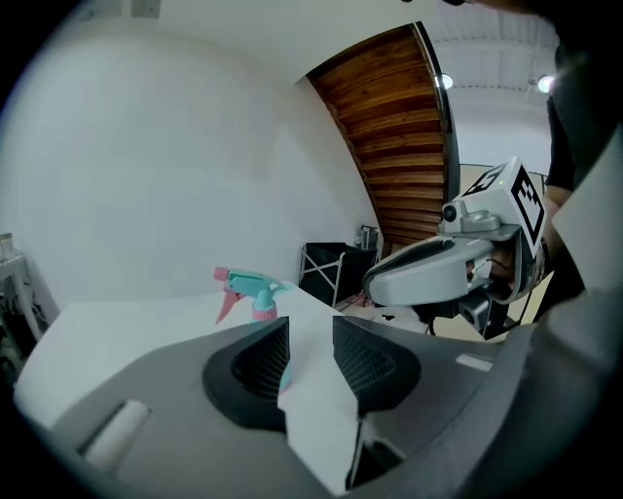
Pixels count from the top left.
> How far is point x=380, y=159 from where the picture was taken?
1.78 meters
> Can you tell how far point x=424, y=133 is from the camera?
1.15 meters
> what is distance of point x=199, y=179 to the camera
0.80 meters
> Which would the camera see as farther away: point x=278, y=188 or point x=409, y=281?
point x=278, y=188
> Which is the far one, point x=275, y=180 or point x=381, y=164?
point x=381, y=164
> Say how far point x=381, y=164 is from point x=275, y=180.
1.52 meters
